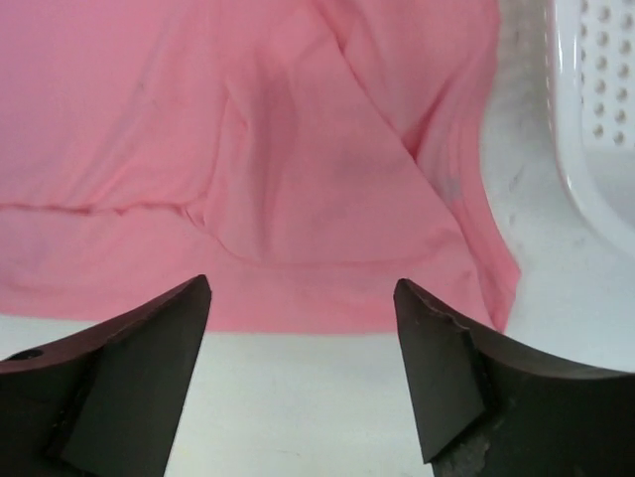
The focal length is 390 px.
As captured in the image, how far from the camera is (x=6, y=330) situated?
37.4cm

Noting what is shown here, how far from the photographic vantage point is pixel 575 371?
68mm

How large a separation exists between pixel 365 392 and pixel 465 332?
0.807 ft

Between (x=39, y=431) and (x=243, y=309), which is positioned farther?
(x=243, y=309)

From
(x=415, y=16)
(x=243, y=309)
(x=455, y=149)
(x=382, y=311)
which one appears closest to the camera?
(x=415, y=16)

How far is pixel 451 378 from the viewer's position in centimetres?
9.2

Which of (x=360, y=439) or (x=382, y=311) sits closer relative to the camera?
(x=382, y=311)

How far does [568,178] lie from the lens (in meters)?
0.235

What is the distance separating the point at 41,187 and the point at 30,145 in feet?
0.107

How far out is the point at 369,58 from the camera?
23.4 cm

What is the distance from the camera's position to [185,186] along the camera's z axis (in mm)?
285

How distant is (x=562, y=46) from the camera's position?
205mm

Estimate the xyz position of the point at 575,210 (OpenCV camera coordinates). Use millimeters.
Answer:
(162, -22, 242)

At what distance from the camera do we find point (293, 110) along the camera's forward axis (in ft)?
0.829

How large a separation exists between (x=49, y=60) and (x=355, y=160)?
0.746 ft

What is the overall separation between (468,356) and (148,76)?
27.0cm

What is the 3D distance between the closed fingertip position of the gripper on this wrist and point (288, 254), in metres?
0.141

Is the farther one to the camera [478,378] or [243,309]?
[243,309]

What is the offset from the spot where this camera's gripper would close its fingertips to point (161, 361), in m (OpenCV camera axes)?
(-0.036, 0.015, -0.045)

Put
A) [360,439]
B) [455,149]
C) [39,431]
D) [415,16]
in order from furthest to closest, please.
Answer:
[360,439], [455,149], [415,16], [39,431]

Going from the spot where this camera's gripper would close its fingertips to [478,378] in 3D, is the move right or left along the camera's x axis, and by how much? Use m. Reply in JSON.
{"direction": "right", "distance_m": 0.038}

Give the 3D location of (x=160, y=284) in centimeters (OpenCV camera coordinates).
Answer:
(-13.0, 3.3, 32.0)

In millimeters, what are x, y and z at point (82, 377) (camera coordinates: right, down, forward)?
(-42, 24, 69)

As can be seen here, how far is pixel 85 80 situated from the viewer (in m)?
0.271

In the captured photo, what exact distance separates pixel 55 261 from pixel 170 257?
0.367ft

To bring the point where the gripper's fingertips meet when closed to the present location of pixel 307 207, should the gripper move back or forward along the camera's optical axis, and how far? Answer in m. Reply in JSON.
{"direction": "forward", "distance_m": 0.124}

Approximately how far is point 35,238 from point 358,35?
306 mm
